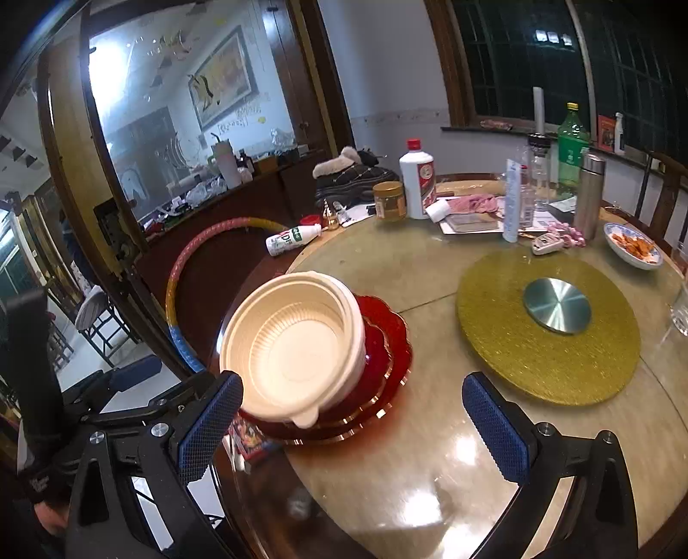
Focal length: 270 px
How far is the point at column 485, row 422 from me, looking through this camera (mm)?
~86 millimeters
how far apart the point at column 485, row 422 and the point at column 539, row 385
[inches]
~9.1 inches
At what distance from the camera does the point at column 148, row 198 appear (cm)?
~94.1 centimeters
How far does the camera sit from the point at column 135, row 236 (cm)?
~85.3 centimeters
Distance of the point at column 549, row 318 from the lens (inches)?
~11.6 inches
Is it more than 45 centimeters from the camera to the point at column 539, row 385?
no
